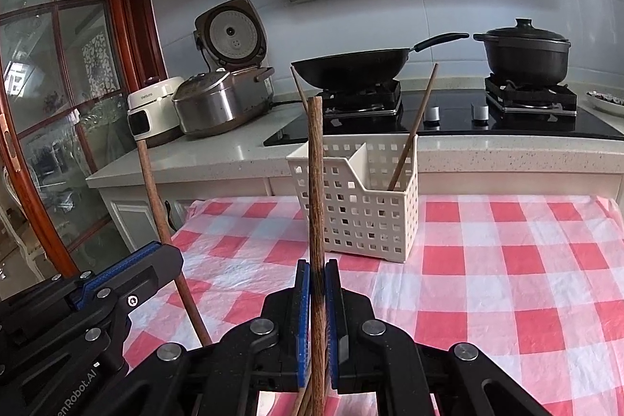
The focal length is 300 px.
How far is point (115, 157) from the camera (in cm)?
127.5
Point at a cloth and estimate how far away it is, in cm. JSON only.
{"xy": [544, 282], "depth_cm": 26.9}
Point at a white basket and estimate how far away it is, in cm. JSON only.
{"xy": [371, 221], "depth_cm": 35.5}
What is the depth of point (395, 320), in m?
0.291
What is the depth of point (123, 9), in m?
0.985
